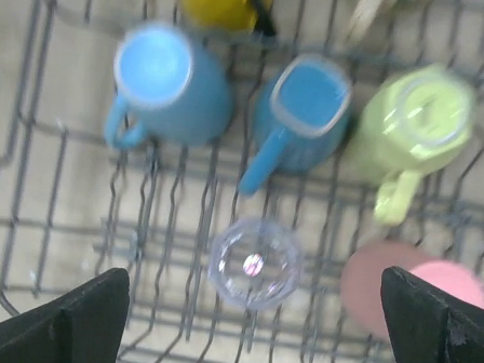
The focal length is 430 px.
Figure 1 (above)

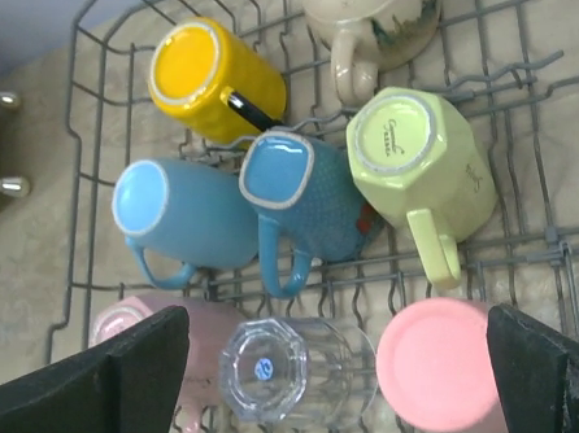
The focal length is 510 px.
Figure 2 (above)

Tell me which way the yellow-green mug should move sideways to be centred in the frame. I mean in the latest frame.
left
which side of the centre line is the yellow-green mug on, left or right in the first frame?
right
